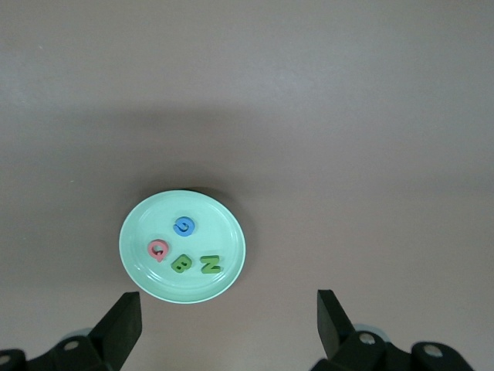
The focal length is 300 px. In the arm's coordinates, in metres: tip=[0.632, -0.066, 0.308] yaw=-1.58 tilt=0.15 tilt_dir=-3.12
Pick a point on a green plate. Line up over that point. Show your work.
Green plate: at (203, 262)
Going straight down, the gripper lands at: (238, 172)
Error right in the image ≈ -0.061 m
Error up in the image ≈ -0.150 m
Image right, in the arm's axes = (cos(yaw), sin(yaw)) = (cos(-1.58), sin(-1.58)) = (-0.009, -1.000)
Image up, in the arm's axes = (-sin(yaw), cos(yaw)) = (1.000, -0.009)
Move = error right × image right + error up × image up = -0.061 × (-0.009, -1.000) + (-0.150) × (1.000, -0.009) = (-0.149, 0.062) m
Goal = tip + move = (0.632, -0.066) + (-0.149, 0.062) = (0.483, -0.004) m
Length of the move = √((-0.149)² + 0.062²) = 0.161 m
Lined up before moving (within 0.02 m)? 0.161 ≥ 0.02, so no
